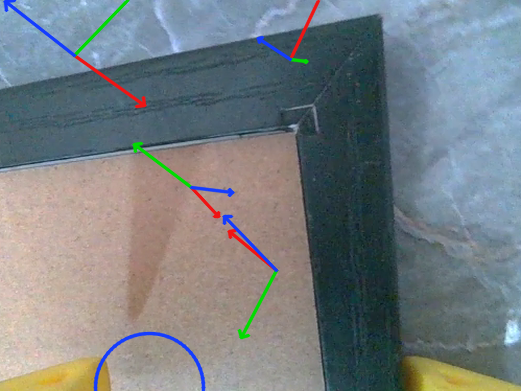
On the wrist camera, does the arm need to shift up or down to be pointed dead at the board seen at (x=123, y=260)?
Up
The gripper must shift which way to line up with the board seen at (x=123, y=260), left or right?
Left
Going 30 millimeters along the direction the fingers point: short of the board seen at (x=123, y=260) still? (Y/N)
N
